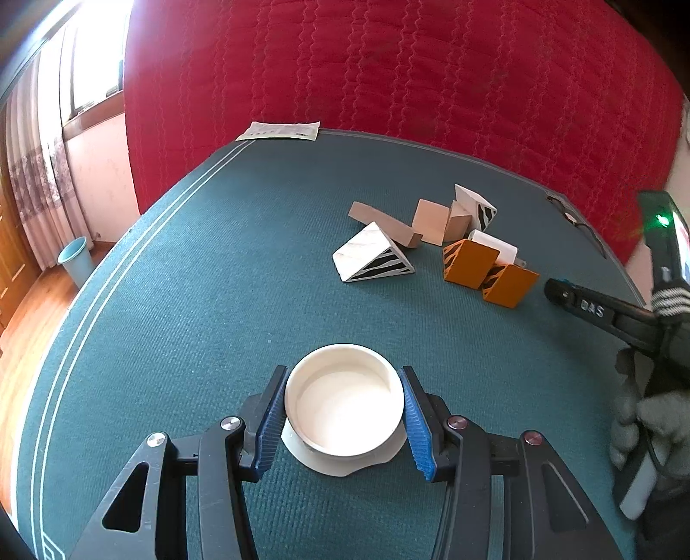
Prompt: Estimate the distance that separates the red quilt at column 388, row 86 and the paper sheet at column 280, row 130.
Response: about 23.6cm

Prompt: Estimate the distance that separates the green table mat at column 216, row 280 and the spot at column 502, row 191.
Response: about 44.0cm

Prompt: Estimate the distance that separates the spot at column 290, row 76 and the white round spool at column 344, row 402.
Response: about 59.2cm

Prompt: Estimate the distance that separates the spot at column 246, row 357 and the spot at column 402, row 504.
Response: about 11.5cm

Prompt: Estimate the distance that separates the spot at column 229, row 202 and the spot at column 482, row 116.
Response: about 53.6cm

Prompt: Can you tell if the white round spool at column 344, row 402 is closer to the camera than the spot at column 229, row 202? True or false?
Response: true

Prompt: Does the red quilt at column 388, row 86 or the spot at column 357, row 368 sit farther from the camera?
Response: the red quilt at column 388, row 86

Prompt: How far does the green table mat at column 216, row 280 lie from the point of view of this shot?
Response: about 17.5cm

